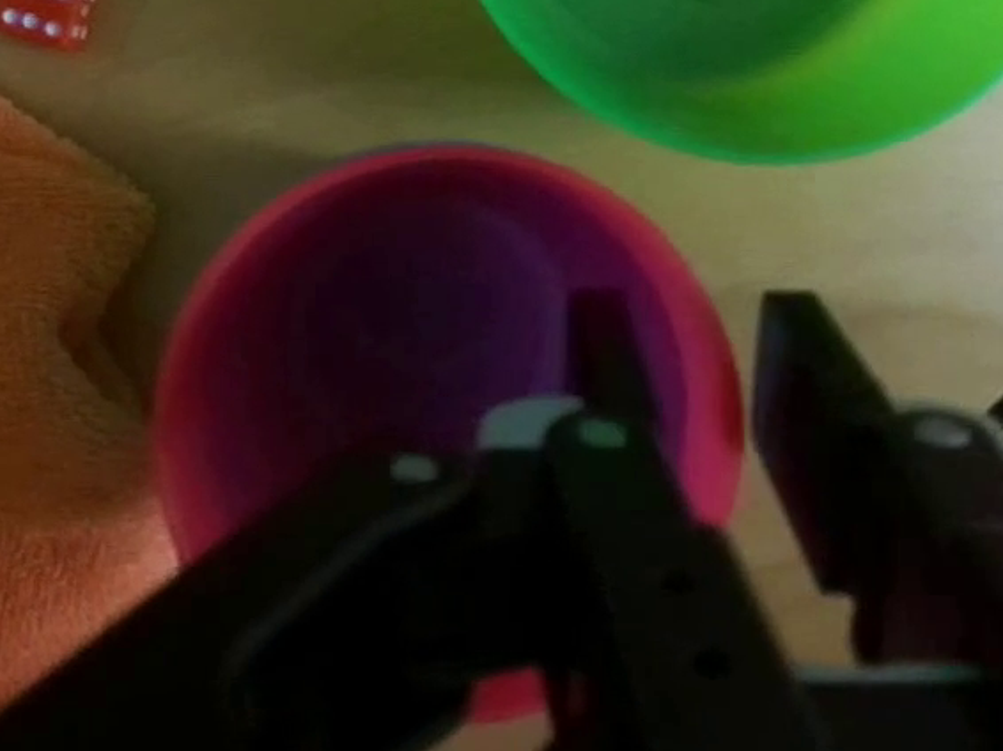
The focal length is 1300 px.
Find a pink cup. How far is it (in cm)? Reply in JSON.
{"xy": [371, 317], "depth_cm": 19.4}
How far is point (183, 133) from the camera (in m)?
0.26
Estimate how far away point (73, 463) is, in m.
0.23
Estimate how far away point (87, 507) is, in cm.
22.8
